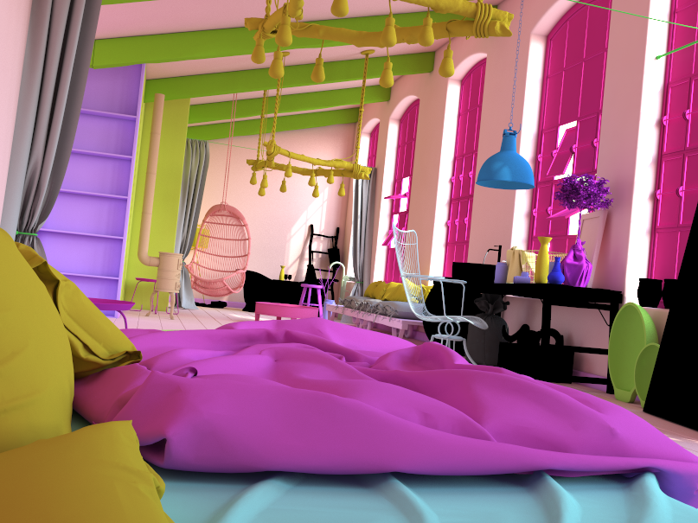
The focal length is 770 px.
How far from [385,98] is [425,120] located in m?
2.00

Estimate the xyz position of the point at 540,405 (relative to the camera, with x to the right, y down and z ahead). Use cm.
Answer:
(48, 36, 194)

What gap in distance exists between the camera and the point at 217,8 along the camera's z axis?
7.57m

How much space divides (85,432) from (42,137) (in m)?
3.43

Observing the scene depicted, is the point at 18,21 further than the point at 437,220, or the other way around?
the point at 437,220

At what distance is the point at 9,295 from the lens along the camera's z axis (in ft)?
4.79

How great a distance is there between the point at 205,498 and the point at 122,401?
1.28 ft

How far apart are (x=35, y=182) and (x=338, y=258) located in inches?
420

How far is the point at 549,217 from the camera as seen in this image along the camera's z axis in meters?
7.38

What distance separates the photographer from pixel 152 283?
1099 centimetres

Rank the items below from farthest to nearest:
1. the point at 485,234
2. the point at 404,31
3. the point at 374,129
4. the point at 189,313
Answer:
the point at 374,129 → the point at 189,313 → the point at 485,234 → the point at 404,31

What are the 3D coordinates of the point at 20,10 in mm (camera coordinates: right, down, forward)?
(-1733, -1323, 4007)

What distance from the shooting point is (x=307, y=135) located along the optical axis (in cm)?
1491

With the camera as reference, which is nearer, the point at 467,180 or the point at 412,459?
the point at 412,459

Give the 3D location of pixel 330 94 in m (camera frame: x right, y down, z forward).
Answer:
(-0.30, -2.78, 12.76)

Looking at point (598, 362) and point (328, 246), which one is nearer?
point (598, 362)

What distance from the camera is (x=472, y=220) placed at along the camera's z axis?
917 cm

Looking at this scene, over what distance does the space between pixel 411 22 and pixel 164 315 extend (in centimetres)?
492

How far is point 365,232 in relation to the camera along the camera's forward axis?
13378 millimetres

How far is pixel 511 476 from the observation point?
187 centimetres

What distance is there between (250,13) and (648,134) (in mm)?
4125

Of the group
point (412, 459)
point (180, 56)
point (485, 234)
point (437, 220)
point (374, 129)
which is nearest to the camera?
point (412, 459)

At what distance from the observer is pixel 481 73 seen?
992cm
